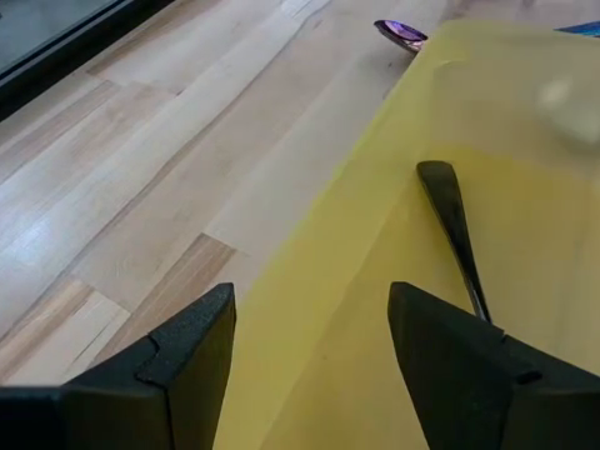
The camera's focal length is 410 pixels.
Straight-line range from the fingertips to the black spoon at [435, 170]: 0.143m.
